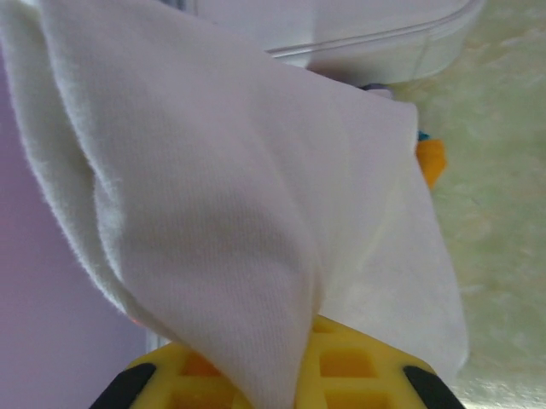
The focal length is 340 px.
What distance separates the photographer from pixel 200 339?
0.193 feet

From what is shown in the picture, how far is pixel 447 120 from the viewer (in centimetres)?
33.6

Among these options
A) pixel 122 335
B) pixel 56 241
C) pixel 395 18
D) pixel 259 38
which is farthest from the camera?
pixel 122 335

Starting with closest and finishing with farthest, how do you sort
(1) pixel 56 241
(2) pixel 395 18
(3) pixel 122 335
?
1. (2) pixel 395 18
2. (1) pixel 56 241
3. (3) pixel 122 335

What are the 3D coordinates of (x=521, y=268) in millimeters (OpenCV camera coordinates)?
(235, 61, 314)

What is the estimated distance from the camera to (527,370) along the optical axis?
12.18 inches

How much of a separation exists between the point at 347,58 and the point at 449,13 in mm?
81

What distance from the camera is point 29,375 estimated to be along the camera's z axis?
285 mm

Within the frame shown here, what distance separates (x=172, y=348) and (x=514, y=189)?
14.08 inches

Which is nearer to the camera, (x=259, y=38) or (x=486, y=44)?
(x=259, y=38)

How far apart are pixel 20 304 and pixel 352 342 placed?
313 millimetres

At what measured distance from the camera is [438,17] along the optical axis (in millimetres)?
257

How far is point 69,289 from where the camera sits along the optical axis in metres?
0.324

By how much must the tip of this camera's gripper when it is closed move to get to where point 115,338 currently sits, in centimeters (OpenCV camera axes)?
(-18.2, 12.5, 28.6)

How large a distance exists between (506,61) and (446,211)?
158 mm

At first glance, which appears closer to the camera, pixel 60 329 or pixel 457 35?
pixel 457 35

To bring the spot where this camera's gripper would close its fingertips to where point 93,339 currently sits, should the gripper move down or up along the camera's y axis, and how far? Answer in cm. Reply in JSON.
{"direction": "down", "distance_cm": 11.3}

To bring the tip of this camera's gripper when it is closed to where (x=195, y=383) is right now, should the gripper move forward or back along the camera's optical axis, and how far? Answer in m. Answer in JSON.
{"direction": "back", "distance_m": 0.037}

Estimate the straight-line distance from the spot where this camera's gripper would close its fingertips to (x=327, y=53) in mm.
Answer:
248

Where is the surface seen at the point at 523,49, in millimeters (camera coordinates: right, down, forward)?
(243, -150, 323)

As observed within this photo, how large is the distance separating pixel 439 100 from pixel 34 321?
435mm

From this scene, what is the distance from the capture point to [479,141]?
1.076ft

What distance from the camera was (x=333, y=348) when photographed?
0.232ft

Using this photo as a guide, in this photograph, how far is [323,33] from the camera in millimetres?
277

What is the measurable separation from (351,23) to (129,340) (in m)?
0.414

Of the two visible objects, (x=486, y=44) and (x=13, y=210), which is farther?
(x=486, y=44)

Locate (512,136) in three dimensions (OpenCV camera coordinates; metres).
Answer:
(0.232, -0.065, 0.321)
